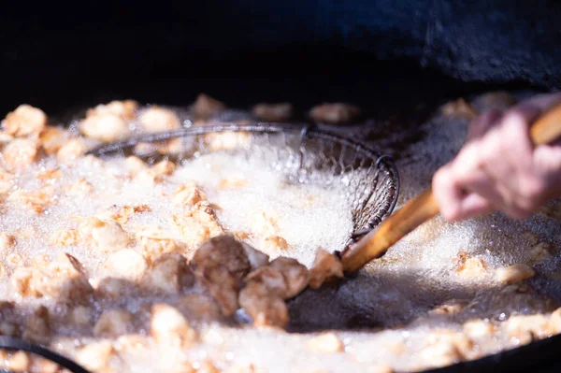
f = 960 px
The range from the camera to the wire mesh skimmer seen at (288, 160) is 40.9 inches.
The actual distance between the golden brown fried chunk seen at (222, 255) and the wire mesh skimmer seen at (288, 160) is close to 11.3 inches.
